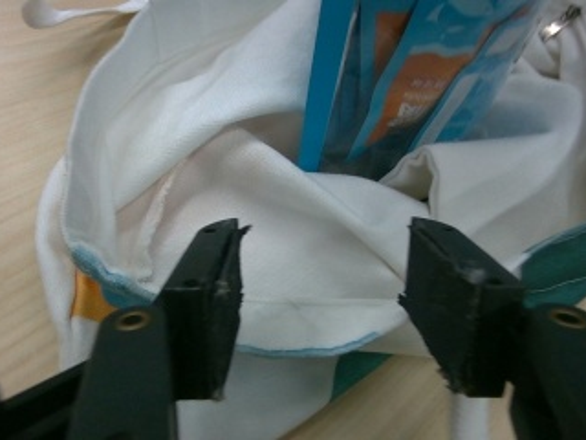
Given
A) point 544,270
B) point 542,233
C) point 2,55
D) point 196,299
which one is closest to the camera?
point 196,299

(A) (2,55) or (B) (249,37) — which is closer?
(B) (249,37)

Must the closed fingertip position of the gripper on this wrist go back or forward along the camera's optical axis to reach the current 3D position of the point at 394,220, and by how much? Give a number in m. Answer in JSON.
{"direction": "forward", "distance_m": 0.033}

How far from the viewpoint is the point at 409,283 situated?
0.098m

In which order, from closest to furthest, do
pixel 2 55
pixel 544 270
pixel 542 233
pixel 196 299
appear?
pixel 196 299
pixel 544 270
pixel 542 233
pixel 2 55

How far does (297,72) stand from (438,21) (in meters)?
0.056

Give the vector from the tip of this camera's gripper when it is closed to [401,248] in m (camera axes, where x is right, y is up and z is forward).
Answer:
(0.029, -0.003, 0.030)

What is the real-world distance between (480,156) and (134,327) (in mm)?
134

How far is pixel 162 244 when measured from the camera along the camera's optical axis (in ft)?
0.529

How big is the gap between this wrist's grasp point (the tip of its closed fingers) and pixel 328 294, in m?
0.043

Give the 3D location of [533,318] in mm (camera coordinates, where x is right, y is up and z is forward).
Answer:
(40, -16, 66)

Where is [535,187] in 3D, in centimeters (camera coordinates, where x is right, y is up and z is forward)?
(9.6, 1.3, 15.5)

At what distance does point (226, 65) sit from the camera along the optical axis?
0.558ft

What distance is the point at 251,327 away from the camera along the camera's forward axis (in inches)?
5.31

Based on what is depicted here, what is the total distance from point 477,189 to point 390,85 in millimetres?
50

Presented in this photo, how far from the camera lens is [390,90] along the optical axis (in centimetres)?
14.0

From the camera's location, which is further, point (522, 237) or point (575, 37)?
point (575, 37)

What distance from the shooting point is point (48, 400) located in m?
0.062

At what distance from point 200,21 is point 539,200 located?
0.169m

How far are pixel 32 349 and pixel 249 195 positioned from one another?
0.332ft

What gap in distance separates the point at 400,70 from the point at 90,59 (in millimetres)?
212

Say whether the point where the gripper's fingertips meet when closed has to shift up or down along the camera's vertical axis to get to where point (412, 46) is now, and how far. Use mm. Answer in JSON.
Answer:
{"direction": "up", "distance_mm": 63}

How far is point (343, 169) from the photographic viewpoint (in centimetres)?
16.7

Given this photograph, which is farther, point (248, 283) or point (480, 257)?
point (248, 283)

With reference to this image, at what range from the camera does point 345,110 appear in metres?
0.145

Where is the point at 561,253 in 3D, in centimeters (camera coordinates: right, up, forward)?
(7.9, -1.0, 11.6)

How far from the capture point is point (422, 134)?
0.537 ft
